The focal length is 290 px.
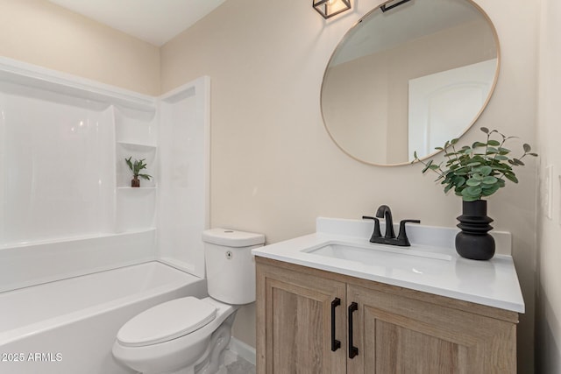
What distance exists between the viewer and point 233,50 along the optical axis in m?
2.02

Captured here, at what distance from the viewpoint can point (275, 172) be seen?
5.75ft

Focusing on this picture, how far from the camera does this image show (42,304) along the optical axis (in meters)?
1.98

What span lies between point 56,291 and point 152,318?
1.10 metres

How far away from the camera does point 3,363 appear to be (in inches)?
51.6

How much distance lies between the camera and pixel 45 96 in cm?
213

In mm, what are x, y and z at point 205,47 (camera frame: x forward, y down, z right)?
(2244, -1094, -588)

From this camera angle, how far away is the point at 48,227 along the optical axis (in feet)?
7.04

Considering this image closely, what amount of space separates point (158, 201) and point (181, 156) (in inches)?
21.4

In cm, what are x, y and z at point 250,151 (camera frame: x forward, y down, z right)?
(190, -23, -20)

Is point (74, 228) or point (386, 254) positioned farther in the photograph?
point (74, 228)

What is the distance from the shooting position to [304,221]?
63.3 inches

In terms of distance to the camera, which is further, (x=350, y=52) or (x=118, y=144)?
(x=118, y=144)

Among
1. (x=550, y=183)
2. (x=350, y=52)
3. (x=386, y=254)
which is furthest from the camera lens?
(x=350, y=52)

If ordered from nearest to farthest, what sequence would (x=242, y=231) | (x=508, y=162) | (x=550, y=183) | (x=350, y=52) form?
(x=550, y=183) → (x=508, y=162) → (x=350, y=52) → (x=242, y=231)

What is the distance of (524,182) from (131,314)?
2044 mm

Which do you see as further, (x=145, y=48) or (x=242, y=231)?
(x=145, y=48)

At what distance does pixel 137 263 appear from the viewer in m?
2.54

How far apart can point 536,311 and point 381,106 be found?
97 cm

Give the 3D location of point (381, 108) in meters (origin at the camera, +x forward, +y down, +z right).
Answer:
(1.35, -0.37, 0.48)

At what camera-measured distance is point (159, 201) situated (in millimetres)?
2705

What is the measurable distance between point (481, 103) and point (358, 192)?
60 centimetres

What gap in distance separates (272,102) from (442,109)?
37.6 inches
